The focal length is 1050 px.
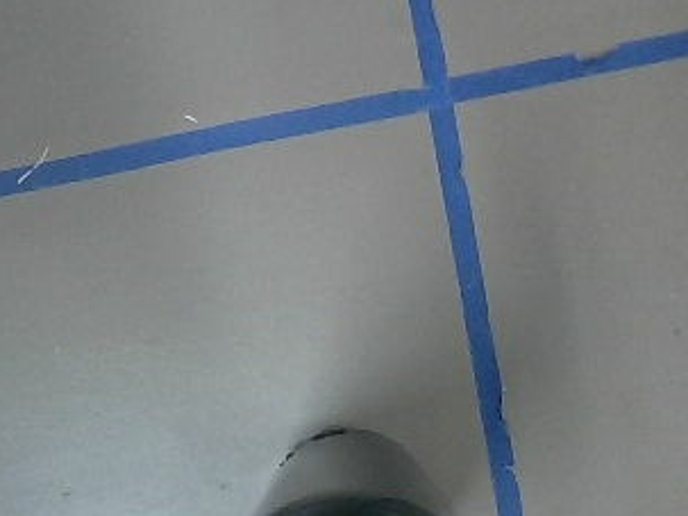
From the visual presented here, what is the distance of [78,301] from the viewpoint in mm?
416

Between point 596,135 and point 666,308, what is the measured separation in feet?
0.239

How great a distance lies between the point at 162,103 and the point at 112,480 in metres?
0.151

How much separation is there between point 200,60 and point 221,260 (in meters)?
0.078

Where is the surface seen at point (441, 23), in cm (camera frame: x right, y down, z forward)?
(3.8, -9.0, 41.5)

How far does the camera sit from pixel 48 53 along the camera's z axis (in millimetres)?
416

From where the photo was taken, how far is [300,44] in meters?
0.415

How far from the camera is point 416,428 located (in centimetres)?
41.4

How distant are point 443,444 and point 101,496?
139 millimetres

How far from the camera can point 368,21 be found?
1.362 ft

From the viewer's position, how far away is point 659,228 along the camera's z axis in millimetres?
414

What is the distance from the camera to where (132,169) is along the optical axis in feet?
1.364

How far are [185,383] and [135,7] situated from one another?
5.84 inches

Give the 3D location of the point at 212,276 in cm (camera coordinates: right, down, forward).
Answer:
(-5.2, 0.7, 41.5)

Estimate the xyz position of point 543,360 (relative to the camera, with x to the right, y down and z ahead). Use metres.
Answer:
(0.079, 0.040, 0.414)

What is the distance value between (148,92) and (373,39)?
0.296ft

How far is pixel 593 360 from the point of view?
41.3 cm

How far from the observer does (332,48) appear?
415mm
